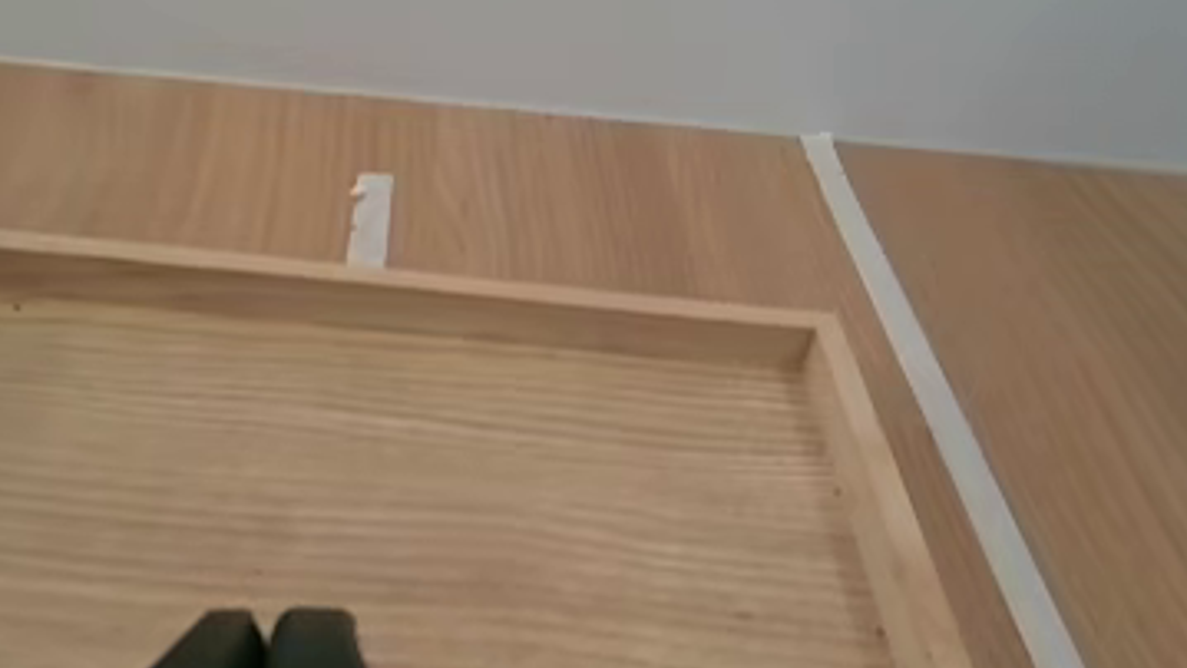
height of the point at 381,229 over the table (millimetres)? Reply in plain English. It's 0 mm up.
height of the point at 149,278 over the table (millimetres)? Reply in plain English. It's 18 mm up.
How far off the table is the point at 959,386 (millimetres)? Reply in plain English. It's 0 mm up.
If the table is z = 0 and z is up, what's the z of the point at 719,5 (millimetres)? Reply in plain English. It's 48 mm up.
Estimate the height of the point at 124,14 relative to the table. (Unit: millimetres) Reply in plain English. It's 24 mm up.
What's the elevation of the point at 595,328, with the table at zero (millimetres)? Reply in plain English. It's 17 mm up.
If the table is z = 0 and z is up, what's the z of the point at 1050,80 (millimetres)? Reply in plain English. It's 32 mm up.
